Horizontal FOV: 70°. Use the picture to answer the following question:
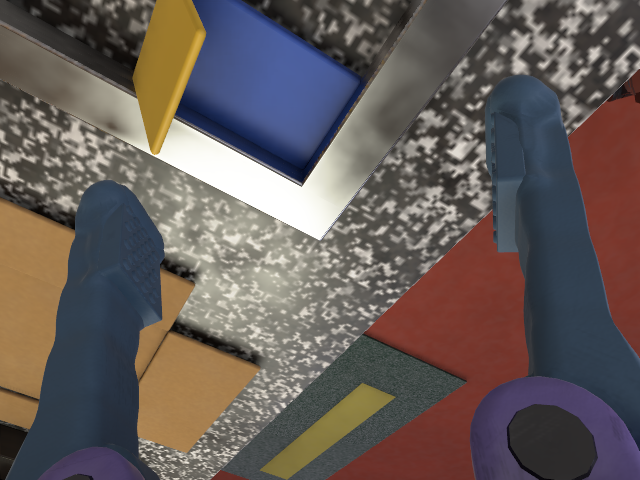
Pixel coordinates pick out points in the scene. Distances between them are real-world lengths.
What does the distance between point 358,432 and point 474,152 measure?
6.940 feet

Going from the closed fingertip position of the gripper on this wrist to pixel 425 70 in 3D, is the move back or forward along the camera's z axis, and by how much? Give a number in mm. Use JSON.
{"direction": "forward", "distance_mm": 69}

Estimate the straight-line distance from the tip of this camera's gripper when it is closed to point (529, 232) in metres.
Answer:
0.068

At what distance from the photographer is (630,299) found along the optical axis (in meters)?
1.504

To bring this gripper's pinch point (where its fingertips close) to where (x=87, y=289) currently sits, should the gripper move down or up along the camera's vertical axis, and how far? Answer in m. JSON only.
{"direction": "down", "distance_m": 0.031}

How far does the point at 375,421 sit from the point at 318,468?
1.854ft

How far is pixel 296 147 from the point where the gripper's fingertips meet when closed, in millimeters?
116

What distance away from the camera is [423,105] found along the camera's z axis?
21.4 centimetres

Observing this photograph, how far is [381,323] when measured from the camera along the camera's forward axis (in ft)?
5.485

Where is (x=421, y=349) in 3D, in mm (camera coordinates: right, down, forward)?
(391, 422, 1746)

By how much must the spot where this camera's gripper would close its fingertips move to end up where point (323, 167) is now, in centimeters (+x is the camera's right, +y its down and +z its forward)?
(0.5, -1.8, 10.4)

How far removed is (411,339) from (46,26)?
1641mm

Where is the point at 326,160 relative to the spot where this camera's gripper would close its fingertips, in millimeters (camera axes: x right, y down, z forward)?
(7, -21, 102)

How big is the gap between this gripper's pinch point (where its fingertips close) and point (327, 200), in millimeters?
117

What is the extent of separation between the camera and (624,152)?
1.187m

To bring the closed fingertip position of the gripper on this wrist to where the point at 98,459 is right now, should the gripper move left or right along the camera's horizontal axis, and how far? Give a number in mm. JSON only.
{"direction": "left", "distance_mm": 29}

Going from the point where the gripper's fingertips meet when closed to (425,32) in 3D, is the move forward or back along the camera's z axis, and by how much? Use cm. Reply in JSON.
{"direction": "forward", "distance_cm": 6.0}

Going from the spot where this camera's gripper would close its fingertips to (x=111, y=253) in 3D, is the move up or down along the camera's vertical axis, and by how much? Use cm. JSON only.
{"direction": "down", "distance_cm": 2.3}

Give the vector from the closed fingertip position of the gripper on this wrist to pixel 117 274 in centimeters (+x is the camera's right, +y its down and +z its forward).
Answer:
(-4.4, 2.8, -2.8)

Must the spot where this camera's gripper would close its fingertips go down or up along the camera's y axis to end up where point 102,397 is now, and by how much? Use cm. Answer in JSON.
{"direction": "down", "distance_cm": 4.9}
